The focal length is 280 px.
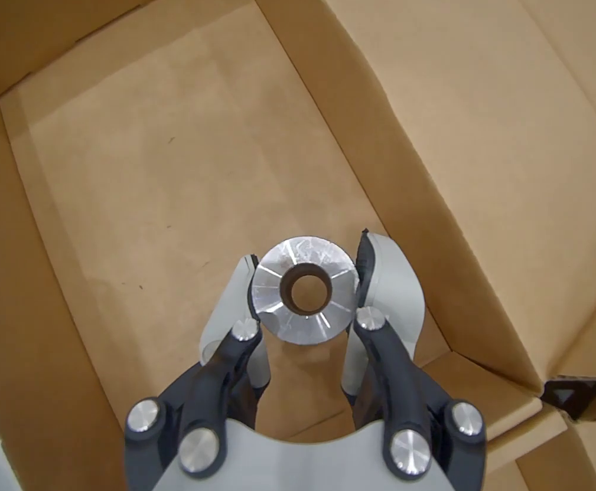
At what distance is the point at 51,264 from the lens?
0.616ft

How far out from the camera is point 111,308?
7.12 inches

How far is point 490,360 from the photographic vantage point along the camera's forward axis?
4.70 inches

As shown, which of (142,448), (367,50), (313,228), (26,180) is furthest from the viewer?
(26,180)

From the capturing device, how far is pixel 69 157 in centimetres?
19.6

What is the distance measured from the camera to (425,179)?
0.109m

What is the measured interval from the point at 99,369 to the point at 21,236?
0.096m

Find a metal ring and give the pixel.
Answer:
(332, 304)

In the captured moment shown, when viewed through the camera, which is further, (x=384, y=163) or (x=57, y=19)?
(x=57, y=19)

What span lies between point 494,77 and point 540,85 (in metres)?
0.052

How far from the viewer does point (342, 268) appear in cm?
11.1

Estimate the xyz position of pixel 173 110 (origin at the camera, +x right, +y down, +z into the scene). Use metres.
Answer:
(-0.084, -0.090, 0.192)

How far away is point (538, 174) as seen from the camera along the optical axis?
0.412ft

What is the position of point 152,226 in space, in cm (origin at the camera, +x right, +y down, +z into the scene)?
(-9.4, -1.2, 18.5)

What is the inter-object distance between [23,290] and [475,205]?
0.237 meters

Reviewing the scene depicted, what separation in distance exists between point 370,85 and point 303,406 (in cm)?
17.1

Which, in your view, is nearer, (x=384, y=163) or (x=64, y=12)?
(x=384, y=163)

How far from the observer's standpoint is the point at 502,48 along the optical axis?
15.7cm
